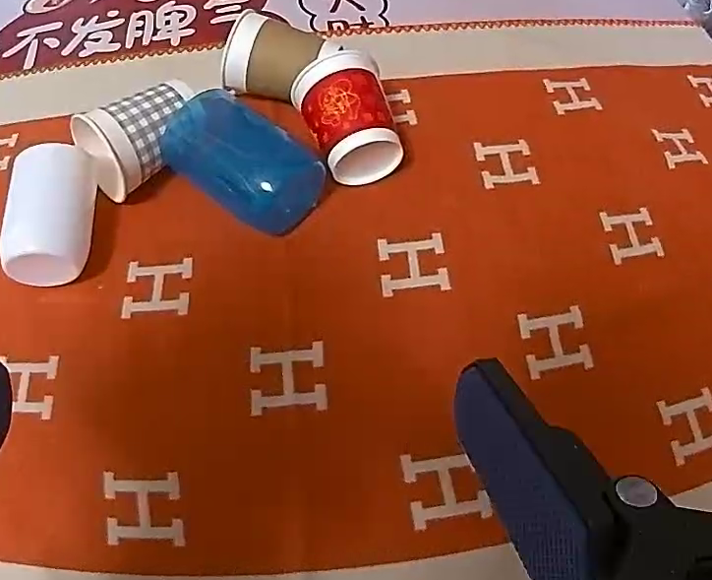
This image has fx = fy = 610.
> Report the depth value at pixel (33,204).
Options: 365 mm | 744 mm
365 mm
> Find the distance between pixel (204,488) and pixel (203,454).
Options: 11 mm | 21 mm | 3 mm | 5 mm
21 mm
> Tell me the distance between the camera and pixel (610,130).
Options: 744 mm | 1147 mm | 1769 mm | 482 mm
482 mm
> Depth of pixel (203,454) from the viewer?
Options: 127 mm | 342 mm | 209 mm
342 mm
> From the camera, how far is pixel (704,219)?
Options: 641 mm | 437 mm
437 mm
> I need to know which of pixel (601,60) and pixel (218,315) is farther from the camera.
Options: pixel (601,60) | pixel (218,315)
pixel (601,60)
> Range to pixel (204,488)?
Options: 332 mm | 545 mm | 203 mm | 894 mm
332 mm
